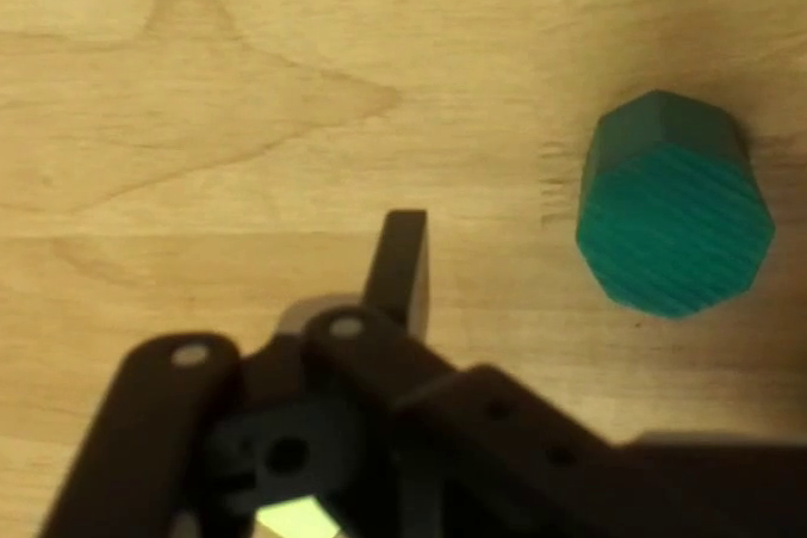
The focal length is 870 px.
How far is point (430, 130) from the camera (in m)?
0.217
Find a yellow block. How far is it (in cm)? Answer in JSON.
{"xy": [298, 526], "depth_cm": 23.0}
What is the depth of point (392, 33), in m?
0.210
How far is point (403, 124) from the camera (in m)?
0.218
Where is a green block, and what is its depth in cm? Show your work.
Pixel: (676, 230)
Opposite edges: (576, 234), (755, 175)
Apparent size = sqrt((755 - 576)^2 + (234 - 175)^2) = 188 px
True size: about 3.7 cm
Depth = focal length * true size / apparent size = 870 * 3.7 / 188 = 17.1 cm
